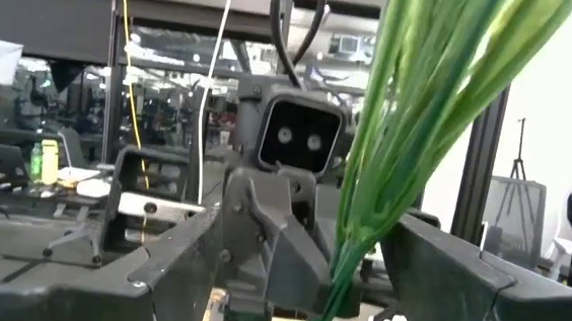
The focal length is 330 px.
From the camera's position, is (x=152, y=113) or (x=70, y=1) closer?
(x=70, y=1)

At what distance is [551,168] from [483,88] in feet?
11.54

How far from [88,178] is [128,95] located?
132.9cm

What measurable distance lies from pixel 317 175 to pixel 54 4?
10.865ft

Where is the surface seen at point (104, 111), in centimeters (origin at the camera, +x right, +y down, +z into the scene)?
(-164.1, -44.1, 289.9)

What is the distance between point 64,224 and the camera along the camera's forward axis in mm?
2885

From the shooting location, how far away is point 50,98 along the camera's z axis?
2.84 meters

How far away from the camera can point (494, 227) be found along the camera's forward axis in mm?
2088

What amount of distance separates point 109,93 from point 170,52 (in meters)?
0.69

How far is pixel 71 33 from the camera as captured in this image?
264.8cm

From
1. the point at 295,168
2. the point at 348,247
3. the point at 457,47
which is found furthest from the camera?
the point at 295,168

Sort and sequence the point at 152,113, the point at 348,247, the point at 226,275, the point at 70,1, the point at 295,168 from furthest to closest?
the point at 152,113 > the point at 70,1 > the point at 295,168 > the point at 226,275 > the point at 348,247

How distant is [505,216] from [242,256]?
240.6cm

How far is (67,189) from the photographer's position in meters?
1.71

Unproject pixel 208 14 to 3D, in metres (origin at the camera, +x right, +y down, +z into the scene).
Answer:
(-0.672, -1.260, 2.807)

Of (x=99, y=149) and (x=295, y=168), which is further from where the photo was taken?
(x=99, y=149)

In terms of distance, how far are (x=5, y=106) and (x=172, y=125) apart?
55.73 inches

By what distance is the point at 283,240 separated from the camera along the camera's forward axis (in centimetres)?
12.8

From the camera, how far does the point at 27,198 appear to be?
1.57 meters

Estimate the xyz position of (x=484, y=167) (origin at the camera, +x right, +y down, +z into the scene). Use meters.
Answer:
(0.329, 0.012, 0.554)

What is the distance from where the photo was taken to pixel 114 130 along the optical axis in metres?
2.96

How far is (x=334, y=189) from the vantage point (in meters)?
0.17
